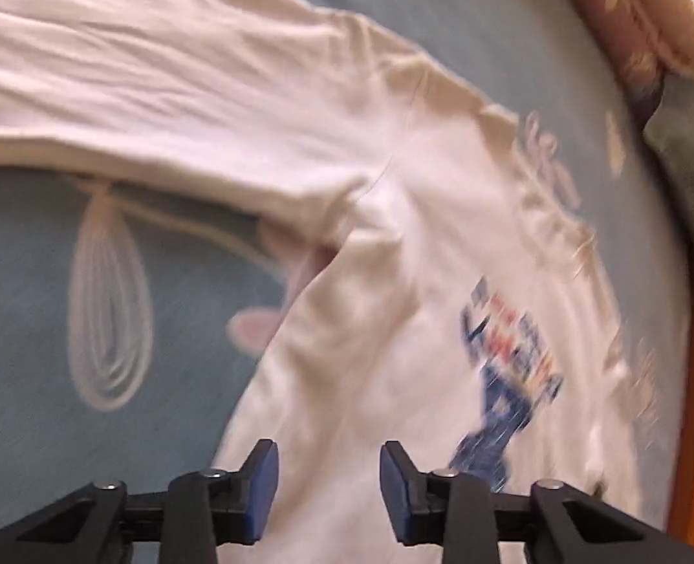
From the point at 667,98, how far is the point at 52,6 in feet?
3.181

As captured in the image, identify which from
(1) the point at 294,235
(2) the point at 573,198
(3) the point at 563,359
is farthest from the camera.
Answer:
(2) the point at 573,198

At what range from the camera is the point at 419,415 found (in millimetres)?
251

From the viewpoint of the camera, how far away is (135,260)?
162 mm

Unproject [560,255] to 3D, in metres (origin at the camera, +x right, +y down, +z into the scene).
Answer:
(0.190, -0.027, 0.400)

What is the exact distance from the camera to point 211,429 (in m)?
0.173

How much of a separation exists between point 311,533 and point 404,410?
3.18 inches

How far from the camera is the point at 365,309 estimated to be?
232mm

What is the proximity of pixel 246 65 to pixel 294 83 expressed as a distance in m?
0.028

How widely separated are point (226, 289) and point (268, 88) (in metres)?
0.098

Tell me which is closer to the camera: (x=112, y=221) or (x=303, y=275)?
(x=112, y=221)

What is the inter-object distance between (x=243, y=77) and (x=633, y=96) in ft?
2.780

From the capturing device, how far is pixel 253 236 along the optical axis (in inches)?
7.79

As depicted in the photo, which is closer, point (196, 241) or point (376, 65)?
point (196, 241)

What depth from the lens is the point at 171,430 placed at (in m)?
0.162

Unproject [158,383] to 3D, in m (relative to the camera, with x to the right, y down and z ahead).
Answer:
(-0.068, 0.036, 0.162)

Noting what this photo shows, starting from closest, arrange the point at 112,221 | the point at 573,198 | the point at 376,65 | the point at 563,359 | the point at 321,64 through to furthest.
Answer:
1. the point at 112,221
2. the point at 321,64
3. the point at 376,65
4. the point at 563,359
5. the point at 573,198

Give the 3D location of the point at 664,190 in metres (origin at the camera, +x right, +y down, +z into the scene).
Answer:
(0.670, -0.213, 0.849)

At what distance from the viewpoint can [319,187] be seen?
20.5 cm

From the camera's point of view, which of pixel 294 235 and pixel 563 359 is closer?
pixel 294 235

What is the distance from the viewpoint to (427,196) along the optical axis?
28.0cm

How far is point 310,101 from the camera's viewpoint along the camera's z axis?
8.99 inches

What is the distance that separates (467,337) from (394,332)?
67 millimetres
